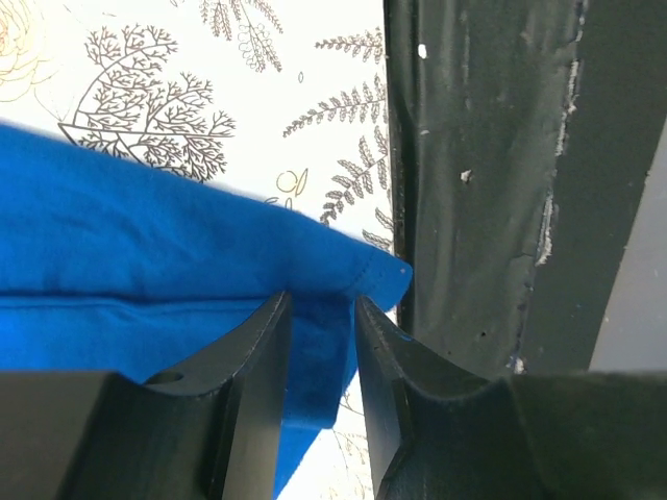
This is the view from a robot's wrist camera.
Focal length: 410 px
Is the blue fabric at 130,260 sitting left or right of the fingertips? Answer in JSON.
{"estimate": "left"}
